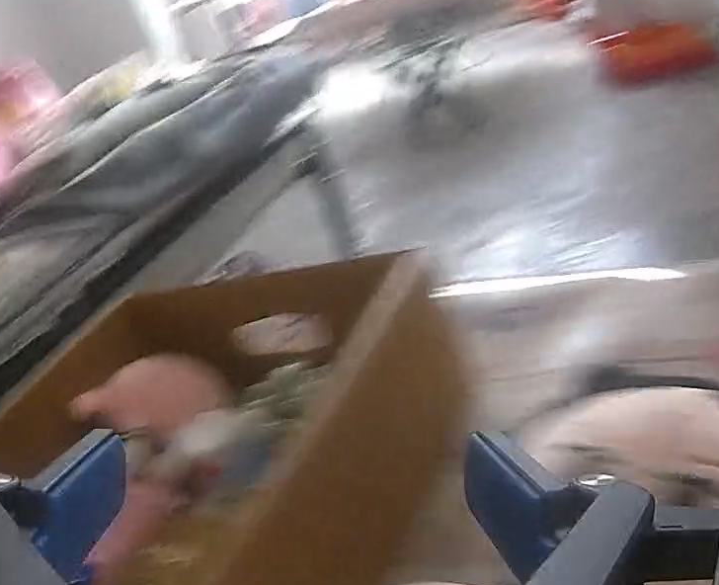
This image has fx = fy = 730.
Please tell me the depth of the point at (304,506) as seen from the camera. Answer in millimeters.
The depth is 333 mm.
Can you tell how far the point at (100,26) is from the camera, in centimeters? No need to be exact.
Approximately 305 cm.
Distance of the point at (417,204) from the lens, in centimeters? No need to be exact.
That's 189 cm.
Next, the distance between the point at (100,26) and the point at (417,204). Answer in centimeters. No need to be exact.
Estimated: 200 cm.
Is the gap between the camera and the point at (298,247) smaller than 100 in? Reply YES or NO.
YES
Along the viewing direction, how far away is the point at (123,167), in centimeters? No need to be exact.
Maybe 106 cm.
